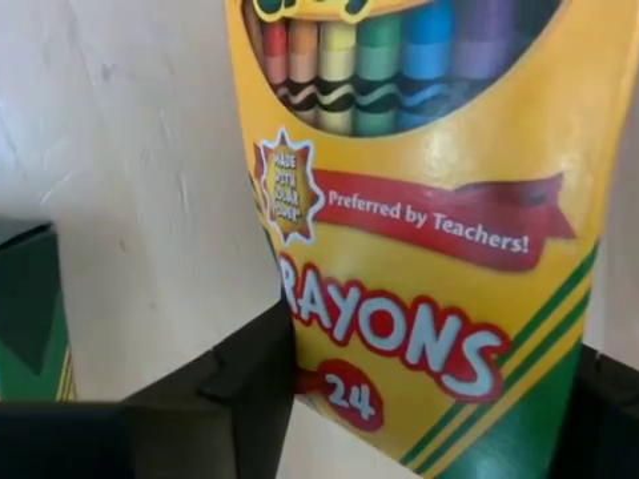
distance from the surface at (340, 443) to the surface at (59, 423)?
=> 12.7 centimetres
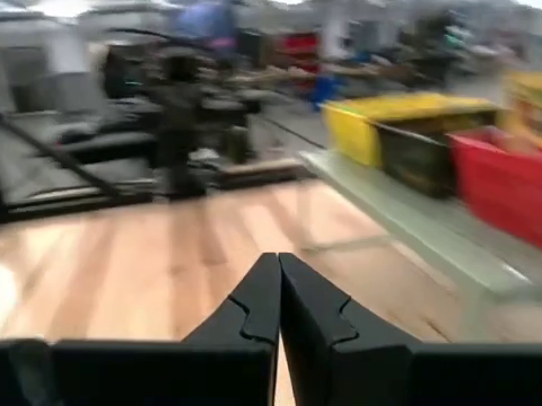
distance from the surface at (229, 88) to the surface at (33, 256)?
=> 40.9 centimetres
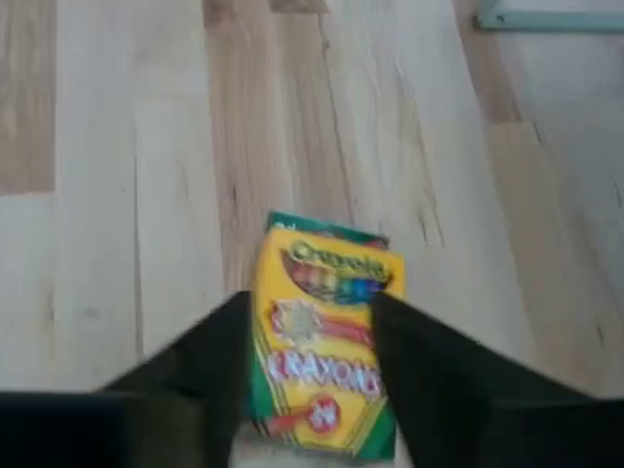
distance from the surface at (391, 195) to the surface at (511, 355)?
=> 11.5 centimetres
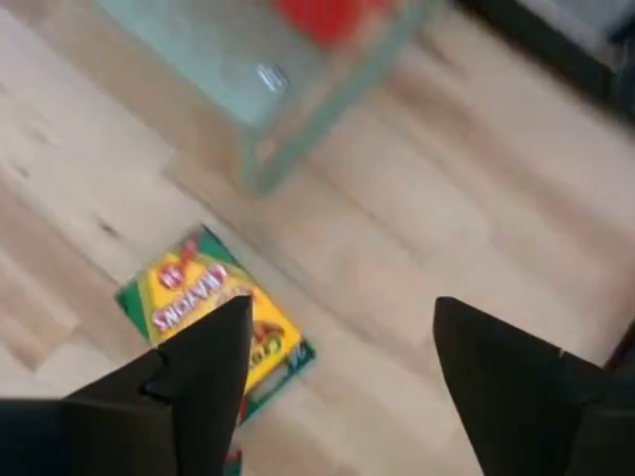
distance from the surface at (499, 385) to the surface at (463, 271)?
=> 24.1 centimetres
